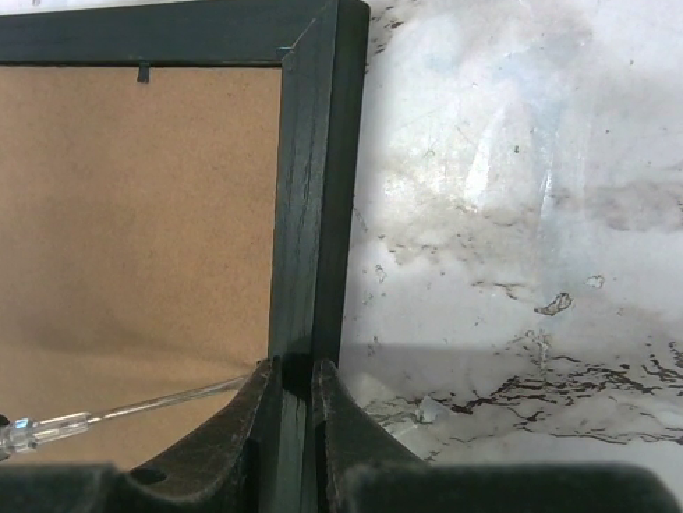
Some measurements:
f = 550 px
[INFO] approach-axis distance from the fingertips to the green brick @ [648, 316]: no green brick in view
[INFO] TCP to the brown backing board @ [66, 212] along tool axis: 7 cm
